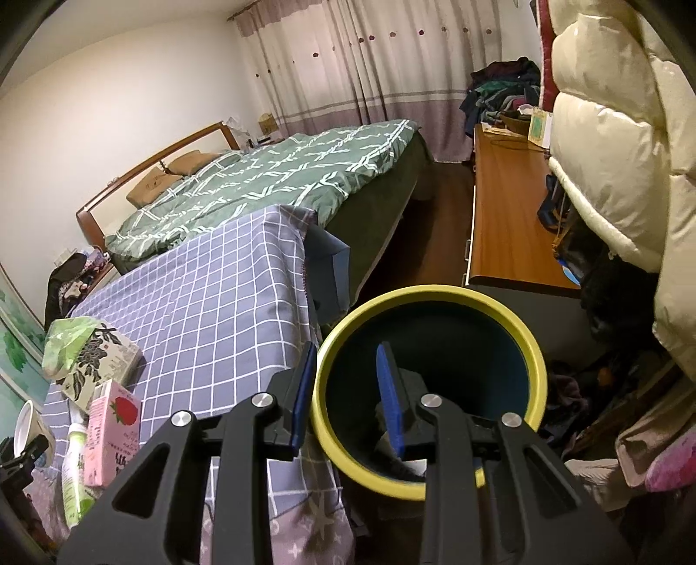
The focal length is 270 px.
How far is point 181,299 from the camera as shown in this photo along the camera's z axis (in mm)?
336

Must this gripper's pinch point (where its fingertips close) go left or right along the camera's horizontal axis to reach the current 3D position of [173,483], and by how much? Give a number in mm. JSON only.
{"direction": "left", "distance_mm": 40}

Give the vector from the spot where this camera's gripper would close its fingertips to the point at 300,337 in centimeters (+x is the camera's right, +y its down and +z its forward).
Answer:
(-5.2, 2.5, 17.2)

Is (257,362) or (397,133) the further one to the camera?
(397,133)

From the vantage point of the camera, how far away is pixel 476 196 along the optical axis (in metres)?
0.706

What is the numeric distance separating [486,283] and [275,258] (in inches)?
15.32

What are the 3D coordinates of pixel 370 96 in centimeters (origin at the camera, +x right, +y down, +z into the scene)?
(26.9, -198.0, 230.0)

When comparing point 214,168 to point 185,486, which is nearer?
point 185,486

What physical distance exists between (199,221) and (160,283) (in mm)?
862

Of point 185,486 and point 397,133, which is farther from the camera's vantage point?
point 397,133

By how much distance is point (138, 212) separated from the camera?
1643mm

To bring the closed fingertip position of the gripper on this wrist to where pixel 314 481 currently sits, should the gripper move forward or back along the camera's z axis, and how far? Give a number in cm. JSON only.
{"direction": "forward", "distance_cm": 3.4}

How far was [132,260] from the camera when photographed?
1.235m

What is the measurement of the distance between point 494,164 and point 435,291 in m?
0.891

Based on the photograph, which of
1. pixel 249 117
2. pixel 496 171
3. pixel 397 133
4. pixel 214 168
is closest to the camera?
pixel 496 171

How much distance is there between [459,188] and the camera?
205.9cm

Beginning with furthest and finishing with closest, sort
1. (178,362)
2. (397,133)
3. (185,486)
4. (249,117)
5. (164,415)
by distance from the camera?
(249,117) > (397,133) > (178,362) > (164,415) > (185,486)

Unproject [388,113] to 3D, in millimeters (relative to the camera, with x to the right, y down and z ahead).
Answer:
(451, -1795, 2366)

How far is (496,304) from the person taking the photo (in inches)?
10.37

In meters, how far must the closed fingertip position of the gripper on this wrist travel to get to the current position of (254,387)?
0.124

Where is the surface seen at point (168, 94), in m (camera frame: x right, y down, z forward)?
(-1.843, -1.991, 1.790)

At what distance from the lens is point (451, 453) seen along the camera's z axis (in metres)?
0.053

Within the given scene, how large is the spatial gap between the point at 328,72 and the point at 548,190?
2.743 meters

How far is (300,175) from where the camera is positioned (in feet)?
3.734

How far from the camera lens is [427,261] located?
147.8 cm

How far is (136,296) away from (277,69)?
331.1cm

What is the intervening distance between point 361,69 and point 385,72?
25.9 centimetres
